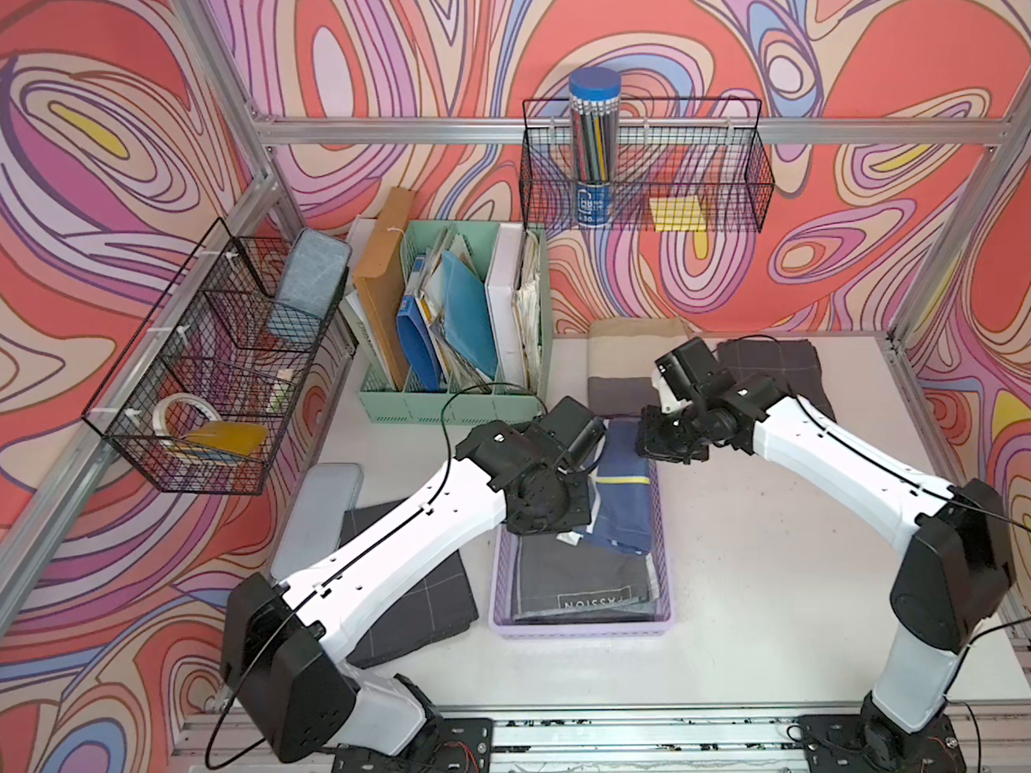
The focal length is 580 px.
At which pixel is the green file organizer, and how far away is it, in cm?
(474, 298), 95.4 cm
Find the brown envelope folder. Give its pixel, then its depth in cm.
(382, 271), 84.6 cm
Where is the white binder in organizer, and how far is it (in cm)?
(500, 286), 93.2 cm
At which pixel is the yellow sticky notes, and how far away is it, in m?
(687, 214), 0.929 m
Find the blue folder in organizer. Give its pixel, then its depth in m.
(413, 330), 0.970 m
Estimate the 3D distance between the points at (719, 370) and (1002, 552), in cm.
31.8
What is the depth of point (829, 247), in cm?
111.4
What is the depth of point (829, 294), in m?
1.20
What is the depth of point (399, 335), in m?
0.98
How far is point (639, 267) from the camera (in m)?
1.14
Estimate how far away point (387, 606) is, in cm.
45.4
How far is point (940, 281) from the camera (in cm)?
112.4
